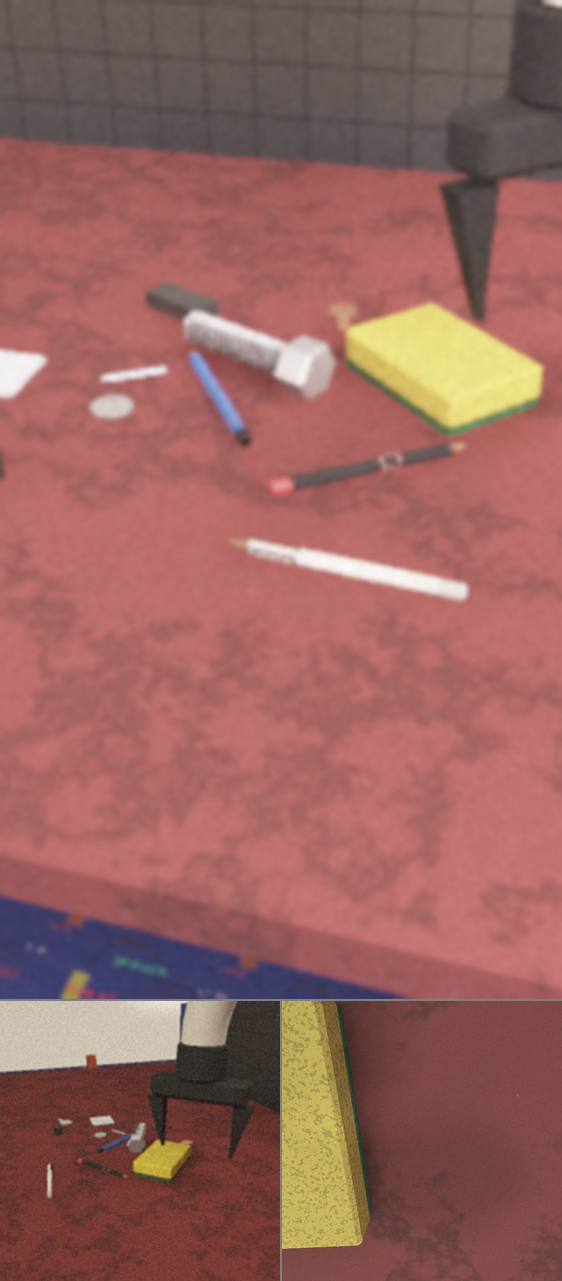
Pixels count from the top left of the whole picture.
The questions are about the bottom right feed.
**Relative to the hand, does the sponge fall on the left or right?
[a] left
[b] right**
a

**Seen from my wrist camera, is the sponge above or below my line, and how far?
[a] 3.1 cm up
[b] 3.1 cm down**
a

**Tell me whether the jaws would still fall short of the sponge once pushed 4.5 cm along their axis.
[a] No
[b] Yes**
a

